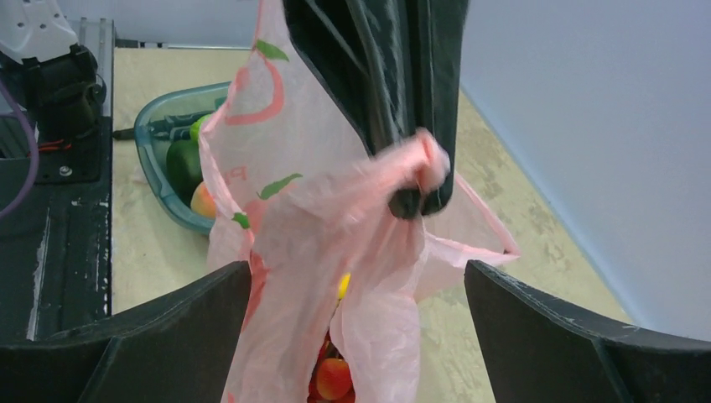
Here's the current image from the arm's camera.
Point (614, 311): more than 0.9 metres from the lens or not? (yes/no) no
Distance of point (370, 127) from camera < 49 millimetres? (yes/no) no
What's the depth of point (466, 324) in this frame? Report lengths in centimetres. 49.8 centimetres
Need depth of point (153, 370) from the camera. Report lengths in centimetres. 7.8 centimetres
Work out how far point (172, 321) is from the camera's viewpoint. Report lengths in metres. 0.085 metres
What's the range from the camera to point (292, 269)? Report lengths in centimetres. 12.9 centimetres
